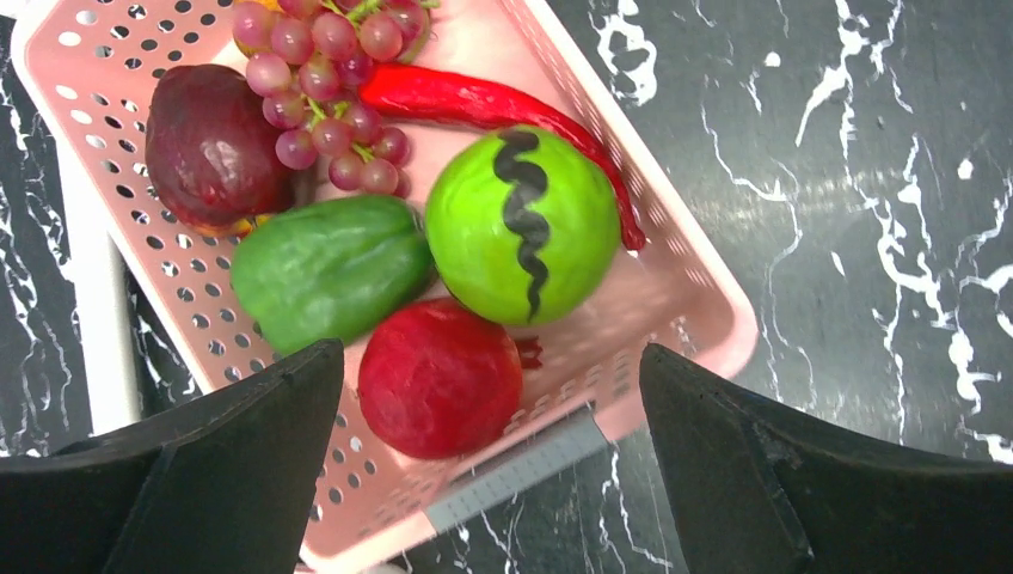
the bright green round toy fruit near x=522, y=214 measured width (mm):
75
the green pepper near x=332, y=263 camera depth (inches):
8.9
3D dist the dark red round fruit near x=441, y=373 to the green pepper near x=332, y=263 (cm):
6.9
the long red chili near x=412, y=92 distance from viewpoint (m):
0.240
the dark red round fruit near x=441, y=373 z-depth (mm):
208
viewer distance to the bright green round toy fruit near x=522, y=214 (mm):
182
